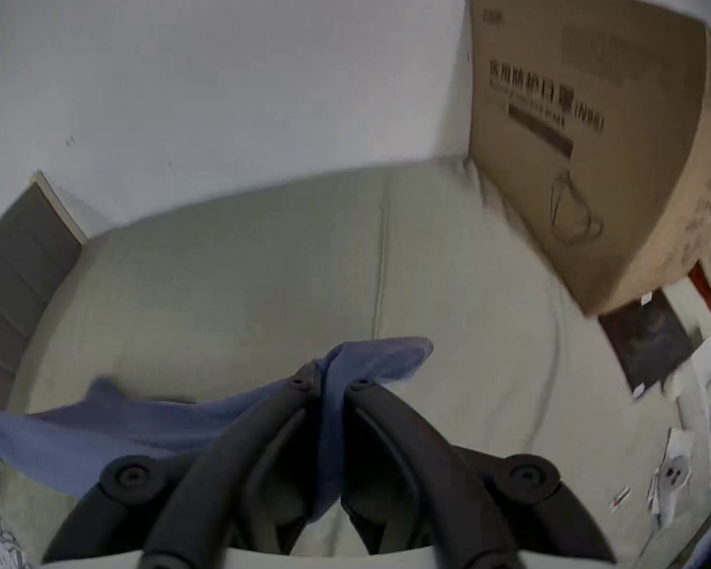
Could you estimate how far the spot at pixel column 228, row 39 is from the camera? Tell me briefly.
418 millimetres.
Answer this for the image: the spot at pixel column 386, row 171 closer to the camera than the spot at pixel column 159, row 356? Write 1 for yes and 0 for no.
0
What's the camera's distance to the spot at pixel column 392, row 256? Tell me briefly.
507 millimetres from the camera.
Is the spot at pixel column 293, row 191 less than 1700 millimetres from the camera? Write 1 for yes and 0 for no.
1
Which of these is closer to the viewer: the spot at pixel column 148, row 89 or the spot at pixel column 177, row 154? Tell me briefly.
Closer: the spot at pixel column 148, row 89
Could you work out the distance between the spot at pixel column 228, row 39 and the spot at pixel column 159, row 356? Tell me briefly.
approx 727 millimetres
